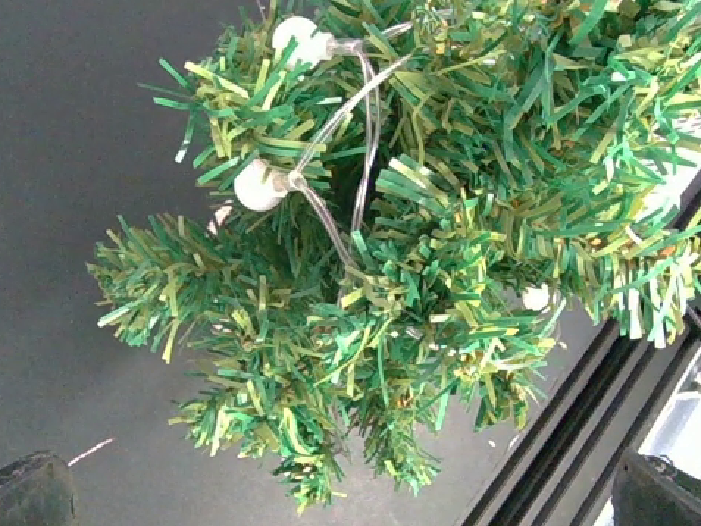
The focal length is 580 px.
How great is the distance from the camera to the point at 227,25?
404 mm

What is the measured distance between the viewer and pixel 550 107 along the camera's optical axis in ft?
0.40

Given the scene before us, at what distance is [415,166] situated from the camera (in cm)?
16.4

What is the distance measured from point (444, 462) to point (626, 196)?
0.31 metres

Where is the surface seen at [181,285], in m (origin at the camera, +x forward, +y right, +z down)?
(0.177, -0.052, 0.007)

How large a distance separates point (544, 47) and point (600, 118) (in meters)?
0.02

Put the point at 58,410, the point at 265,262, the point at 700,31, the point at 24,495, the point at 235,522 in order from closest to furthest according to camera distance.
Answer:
the point at 24,495 → the point at 700,31 → the point at 265,262 → the point at 58,410 → the point at 235,522

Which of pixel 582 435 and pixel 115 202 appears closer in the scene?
pixel 115 202

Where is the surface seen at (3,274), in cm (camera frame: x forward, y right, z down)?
(32.1, -19.5, 0.6)

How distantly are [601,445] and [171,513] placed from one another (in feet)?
1.14

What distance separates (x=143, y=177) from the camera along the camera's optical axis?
0.36m

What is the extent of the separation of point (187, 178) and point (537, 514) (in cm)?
36.1

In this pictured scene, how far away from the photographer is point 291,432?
0.580 feet

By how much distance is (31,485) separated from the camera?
0.264ft

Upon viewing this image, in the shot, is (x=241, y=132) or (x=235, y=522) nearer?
(x=241, y=132)

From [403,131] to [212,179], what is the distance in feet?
0.19

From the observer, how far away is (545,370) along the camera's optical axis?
1.532ft

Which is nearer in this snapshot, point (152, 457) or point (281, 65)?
point (281, 65)

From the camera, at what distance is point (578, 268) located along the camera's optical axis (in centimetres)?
16.8

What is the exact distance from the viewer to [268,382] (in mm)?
176

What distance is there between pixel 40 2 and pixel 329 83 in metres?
0.28

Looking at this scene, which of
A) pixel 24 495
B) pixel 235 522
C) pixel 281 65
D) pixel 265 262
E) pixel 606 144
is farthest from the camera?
pixel 235 522

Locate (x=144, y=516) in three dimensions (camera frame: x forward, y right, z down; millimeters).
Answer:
(327, -119, 147)
